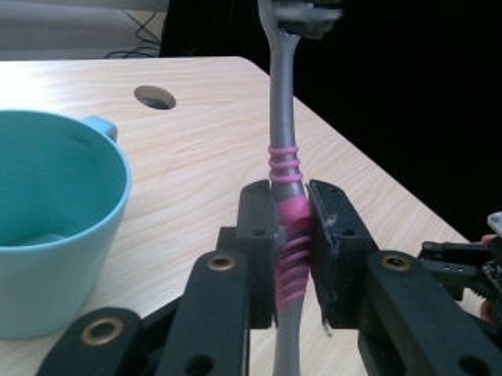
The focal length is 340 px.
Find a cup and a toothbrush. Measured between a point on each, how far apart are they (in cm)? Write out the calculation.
Cup: pixel (27, 168), depth ≈ 18.9 cm
Toothbrush: pixel (292, 19), depth ≈ 8.6 cm
Difference in the image plane ≈ 14.1 cm
Depth difference = 18.9 - 8.6 = 10.3 cm
Distance = √(difference in the image plane² + depth difference²) = √(14.1² + 10.3²) = 17.5 cm
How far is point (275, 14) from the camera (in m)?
0.086
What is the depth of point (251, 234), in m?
0.077
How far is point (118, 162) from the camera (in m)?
0.178
